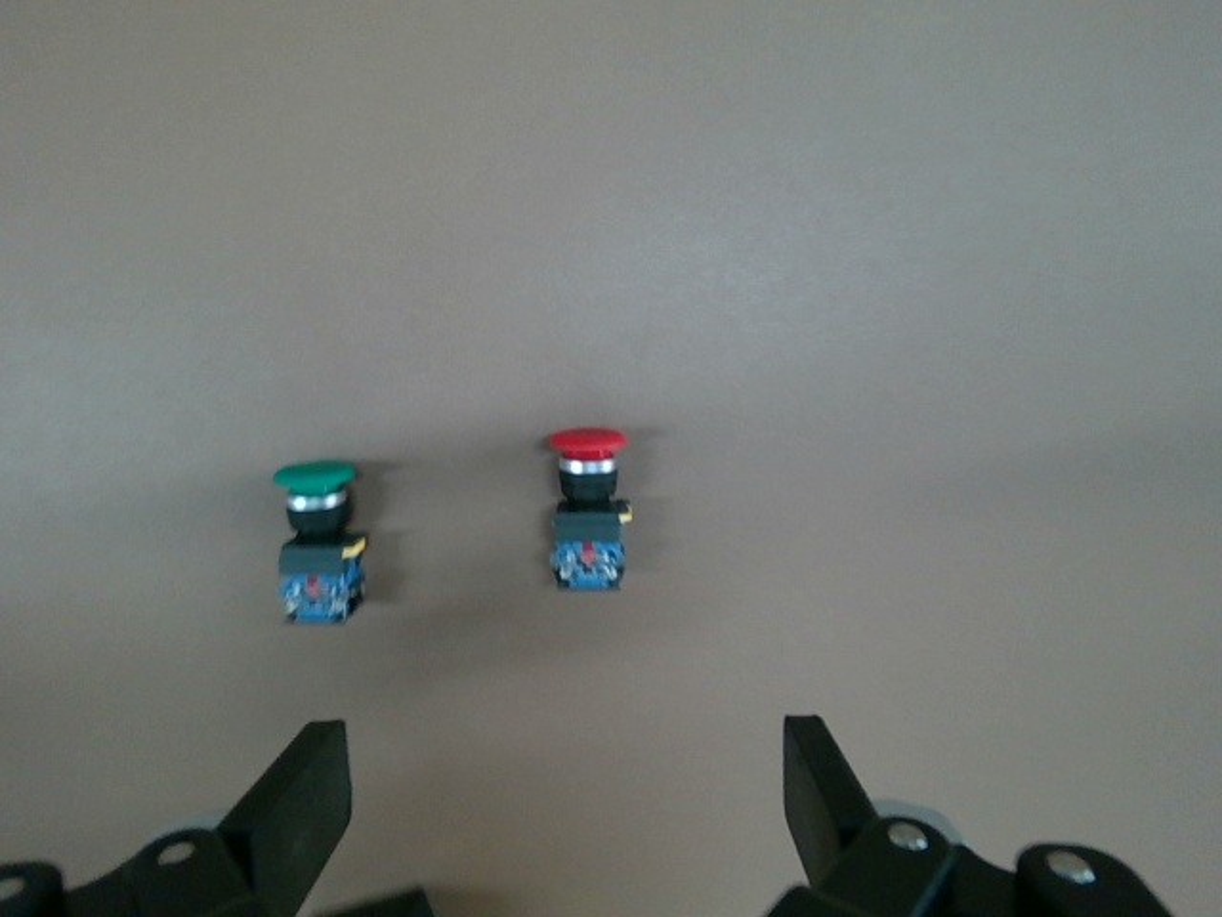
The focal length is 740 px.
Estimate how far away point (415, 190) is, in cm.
36.9
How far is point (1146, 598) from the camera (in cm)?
39.8
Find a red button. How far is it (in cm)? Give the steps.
Location: (587, 444)
Endpoints: (550, 444), (627, 444)
Size in the image = 627 - 550 = 77 px
Physical size: about 3.8 cm
Distance from the camera = focal length * physical size / size in the image = 740 * 3.8 / 77 = 36.5 cm
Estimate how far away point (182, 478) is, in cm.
39.1
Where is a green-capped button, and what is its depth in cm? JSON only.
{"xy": [312, 478], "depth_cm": 36.5}
